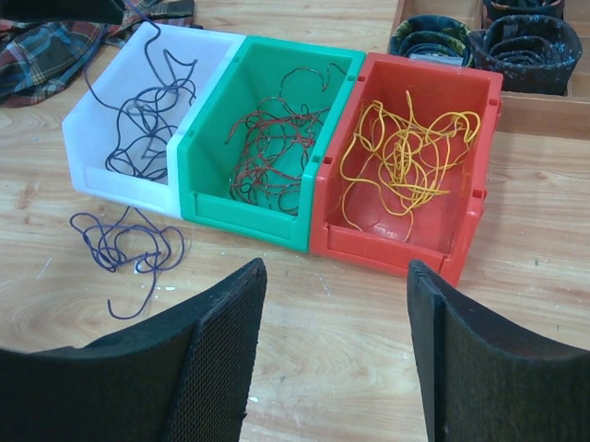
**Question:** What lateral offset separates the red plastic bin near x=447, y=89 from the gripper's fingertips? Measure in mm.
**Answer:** 88 right

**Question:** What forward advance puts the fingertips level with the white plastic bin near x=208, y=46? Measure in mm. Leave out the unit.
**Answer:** 304

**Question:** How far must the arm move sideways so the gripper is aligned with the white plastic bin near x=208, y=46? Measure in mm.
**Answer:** 139 left

